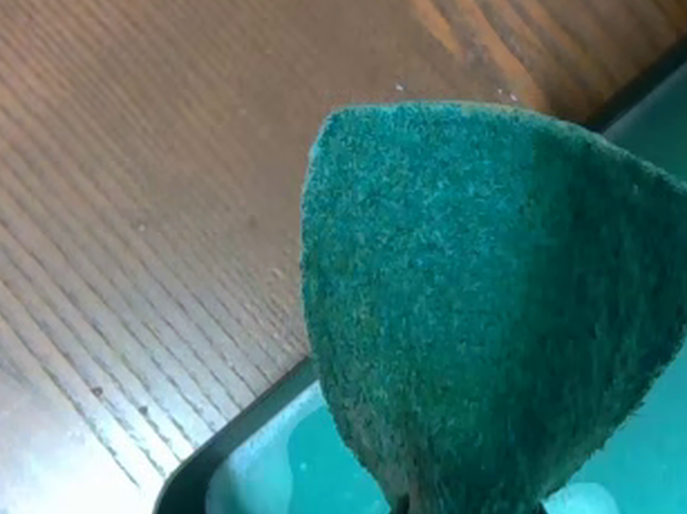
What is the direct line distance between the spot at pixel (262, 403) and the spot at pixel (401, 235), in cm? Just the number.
16.4

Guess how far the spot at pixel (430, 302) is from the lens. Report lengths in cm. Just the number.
8.4

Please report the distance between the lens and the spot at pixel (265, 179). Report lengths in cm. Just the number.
25.7

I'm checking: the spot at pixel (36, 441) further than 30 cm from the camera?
No

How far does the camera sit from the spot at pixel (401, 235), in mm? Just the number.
88

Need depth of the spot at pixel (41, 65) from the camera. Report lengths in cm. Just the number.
26.3

